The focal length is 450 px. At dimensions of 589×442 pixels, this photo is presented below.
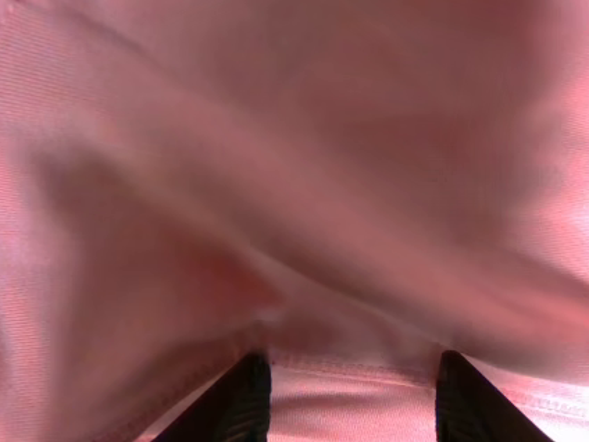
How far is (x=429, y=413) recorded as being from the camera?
0.323 feet

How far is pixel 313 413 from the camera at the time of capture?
0.098 m

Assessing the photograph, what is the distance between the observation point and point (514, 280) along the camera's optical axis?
0.092 m

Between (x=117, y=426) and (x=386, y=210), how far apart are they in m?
0.071

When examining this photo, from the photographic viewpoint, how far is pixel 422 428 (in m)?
0.099

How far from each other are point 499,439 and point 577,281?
0.051 m

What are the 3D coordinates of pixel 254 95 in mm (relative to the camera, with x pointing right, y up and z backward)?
(-7, 23, -82)

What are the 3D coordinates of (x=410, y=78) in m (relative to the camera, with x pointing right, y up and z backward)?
(0.022, 0.026, -0.081)

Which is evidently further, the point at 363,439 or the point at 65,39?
the point at 363,439

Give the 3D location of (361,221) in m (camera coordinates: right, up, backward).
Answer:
(0.013, 0.000, -0.087)

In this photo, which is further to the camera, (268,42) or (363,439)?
(363,439)

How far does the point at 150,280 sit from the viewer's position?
0.298ft

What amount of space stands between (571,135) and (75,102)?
9.3 cm

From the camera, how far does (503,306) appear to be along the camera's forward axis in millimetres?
93

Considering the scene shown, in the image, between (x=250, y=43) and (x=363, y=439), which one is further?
(x=363, y=439)

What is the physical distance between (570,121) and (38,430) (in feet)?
0.405

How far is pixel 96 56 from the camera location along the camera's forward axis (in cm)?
8.0

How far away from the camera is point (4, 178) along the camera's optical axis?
86mm

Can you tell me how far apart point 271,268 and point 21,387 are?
5.4 cm

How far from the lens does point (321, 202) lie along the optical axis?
0.086 m
